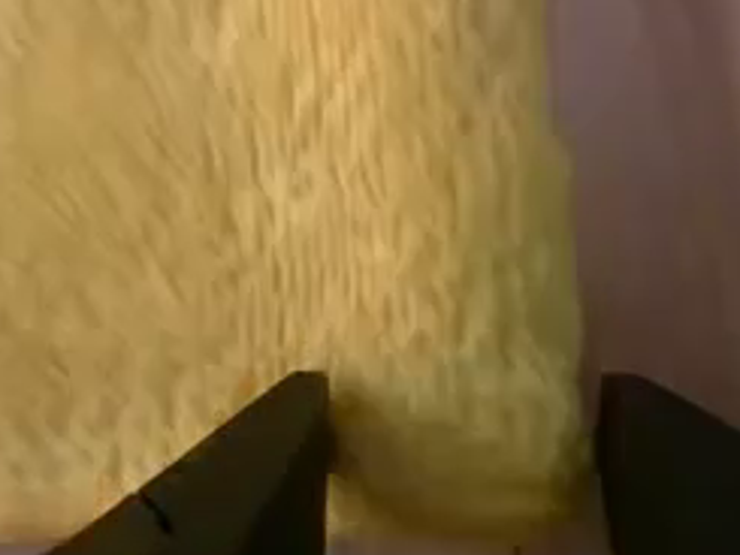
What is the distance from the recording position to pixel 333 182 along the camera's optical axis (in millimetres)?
115

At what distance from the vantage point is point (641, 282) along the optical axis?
0.117 meters

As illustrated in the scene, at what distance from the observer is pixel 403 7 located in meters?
0.114

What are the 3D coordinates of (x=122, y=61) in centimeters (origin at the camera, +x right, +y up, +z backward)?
(-3.2, 2.8, -12.7)

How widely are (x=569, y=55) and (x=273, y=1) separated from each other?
0.038m

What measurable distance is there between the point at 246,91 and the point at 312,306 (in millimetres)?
29

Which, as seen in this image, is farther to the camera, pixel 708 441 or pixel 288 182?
pixel 288 182

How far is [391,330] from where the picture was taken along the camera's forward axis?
110 millimetres

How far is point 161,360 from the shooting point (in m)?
0.120

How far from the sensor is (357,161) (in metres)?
0.114

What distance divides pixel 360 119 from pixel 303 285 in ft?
0.067

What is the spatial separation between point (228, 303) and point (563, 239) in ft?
0.133

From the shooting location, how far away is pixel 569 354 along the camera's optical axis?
0.109 m

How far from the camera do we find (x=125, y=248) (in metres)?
0.123

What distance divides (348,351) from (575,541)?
0.114 ft

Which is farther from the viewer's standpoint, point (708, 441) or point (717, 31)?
point (717, 31)

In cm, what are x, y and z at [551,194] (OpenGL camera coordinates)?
(2.1, 1.0, -11.2)

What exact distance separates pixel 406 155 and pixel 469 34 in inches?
0.63

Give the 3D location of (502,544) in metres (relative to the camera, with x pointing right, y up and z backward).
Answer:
(0.016, -0.031, -0.114)

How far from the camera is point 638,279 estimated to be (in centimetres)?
11.7
